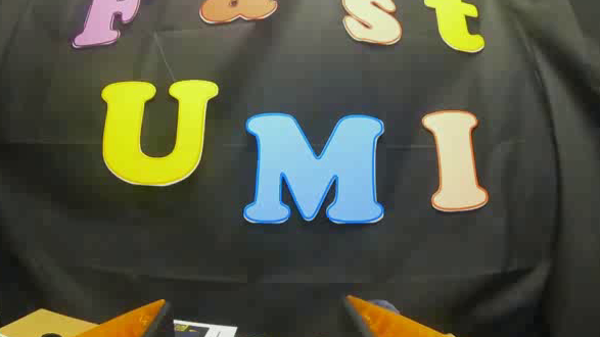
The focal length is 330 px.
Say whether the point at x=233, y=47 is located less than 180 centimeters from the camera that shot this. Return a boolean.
True

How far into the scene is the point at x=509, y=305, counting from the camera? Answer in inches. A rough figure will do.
28 inches.

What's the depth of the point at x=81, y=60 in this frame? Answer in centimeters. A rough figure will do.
82 centimeters.

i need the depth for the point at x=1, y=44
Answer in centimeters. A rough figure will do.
72 centimeters.

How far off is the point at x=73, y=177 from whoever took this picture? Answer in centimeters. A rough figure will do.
78 centimeters.

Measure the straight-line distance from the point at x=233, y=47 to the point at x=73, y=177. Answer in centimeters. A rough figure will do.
61 centimeters.

